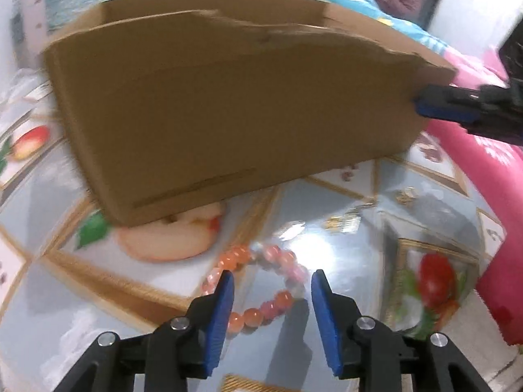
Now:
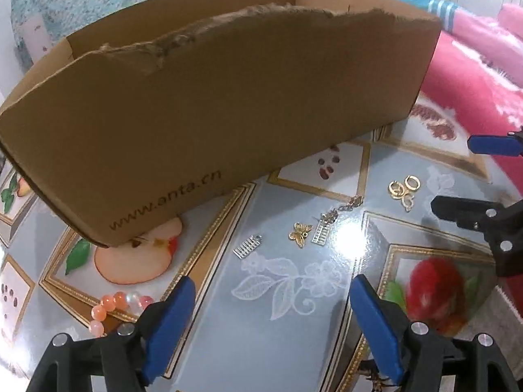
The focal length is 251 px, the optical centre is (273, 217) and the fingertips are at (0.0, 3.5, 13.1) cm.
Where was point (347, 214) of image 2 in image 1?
[366, 212]
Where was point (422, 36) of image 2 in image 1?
[438, 79]
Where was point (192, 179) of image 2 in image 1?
[231, 171]
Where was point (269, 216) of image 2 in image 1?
[305, 207]
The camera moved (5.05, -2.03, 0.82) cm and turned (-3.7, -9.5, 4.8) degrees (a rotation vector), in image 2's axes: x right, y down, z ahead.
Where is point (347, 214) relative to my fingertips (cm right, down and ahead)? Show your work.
Same point in image 1: (366, 212)
Lens distortion: small
Without the rotation = (366, 212) rotated by (3.7, 9.5, -4.8) degrees = (416, 184)
Parallax in x = 416 - 347 = 69 px
Pixels from centre = 416 - 273 = 143 px
Depth = (focal length · move right - pixels from centre · move ahead) / parallax = (251 · 5.05 - 143 · 0.82) / 69 = (1267.55 - 117.26) / 69 = 1150.29 / 69 = 16.7 cm
Right of the camera = (x - centre x) · depth / focal length = (347 - 273) · 16.7 / 251 = 4.9 cm
Down from the camera = (y - centre y) · depth / focal length = (214 - 217) · 16.7 / 251 = -0.2 cm
Offset = (right, down, depth) - fingertips = (4.9, -0.2, 16.7) - (0.0, 3.5, 13.1) = (4.9, -3.7, 3.6) cm
Is that point where the fingertips would close? no
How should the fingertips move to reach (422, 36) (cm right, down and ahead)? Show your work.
Same point in image 1: (438, 79)
Lens distortion: too large to triangulate
Depth ≈ 12.7 cm
Right of the camera ≈ 11.3 cm
Down from the camera ≈ -13.7 cm
Offset = (right, down, depth) - fingertips = (11.3, -13.7, 12.7) - (0.0, 3.5, 13.1) = (11.3, -17.2, -0.4) cm
Is that point where the fingertips would close? no
